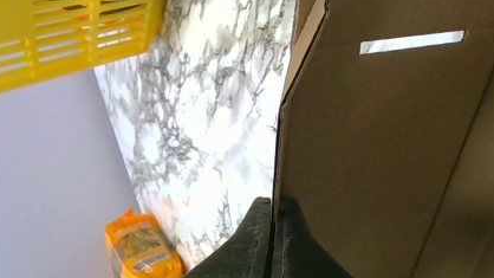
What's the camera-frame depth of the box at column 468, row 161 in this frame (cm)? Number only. 17.9
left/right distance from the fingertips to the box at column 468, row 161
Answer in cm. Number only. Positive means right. +7.2
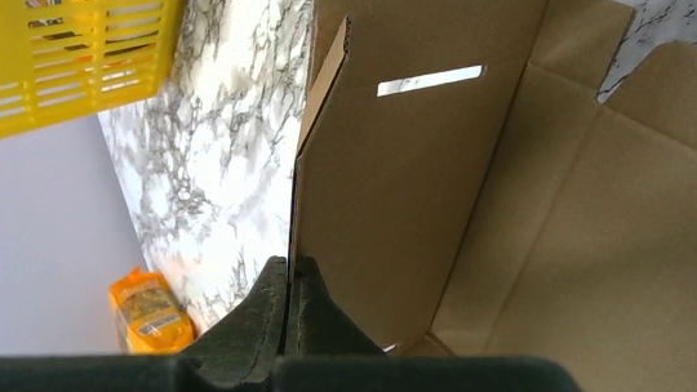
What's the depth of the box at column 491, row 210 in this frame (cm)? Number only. 18.4
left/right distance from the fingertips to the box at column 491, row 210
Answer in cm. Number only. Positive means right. +7.0
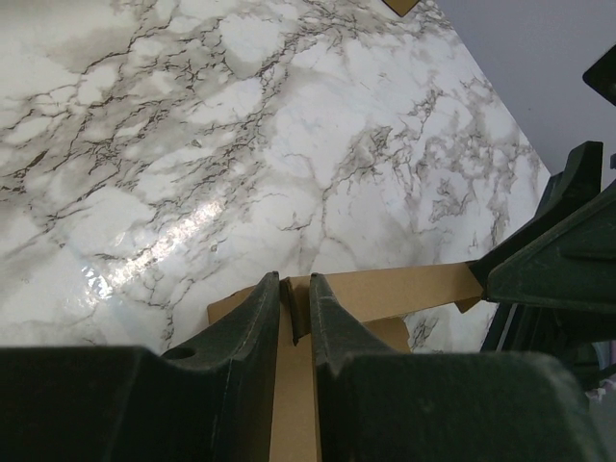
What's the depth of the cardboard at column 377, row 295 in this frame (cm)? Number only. 16.9
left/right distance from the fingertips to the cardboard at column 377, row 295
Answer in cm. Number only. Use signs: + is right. +3.6
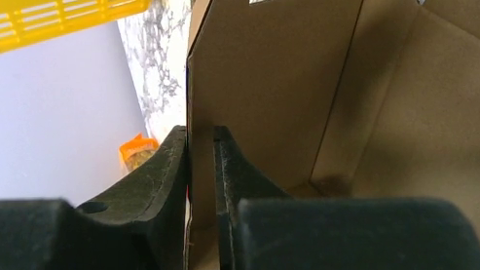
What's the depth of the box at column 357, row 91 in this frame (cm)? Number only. 17.0
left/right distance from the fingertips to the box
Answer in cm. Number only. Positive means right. +6.8
